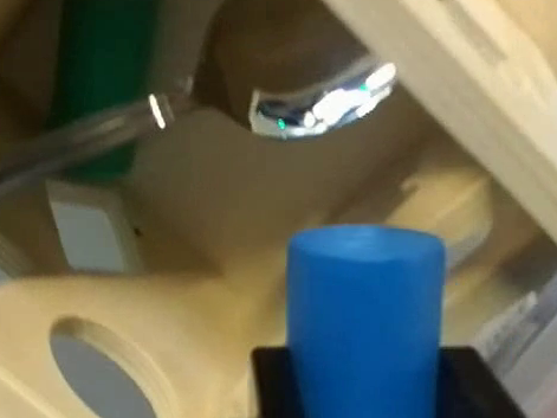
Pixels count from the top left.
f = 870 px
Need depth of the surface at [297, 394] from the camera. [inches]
5.7 in
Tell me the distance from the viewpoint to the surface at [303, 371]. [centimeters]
16.3 cm
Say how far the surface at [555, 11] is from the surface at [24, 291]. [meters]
0.186 m
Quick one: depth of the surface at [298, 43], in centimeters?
25.1 cm
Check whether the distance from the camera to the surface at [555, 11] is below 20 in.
Yes
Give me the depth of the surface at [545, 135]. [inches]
6.6 in
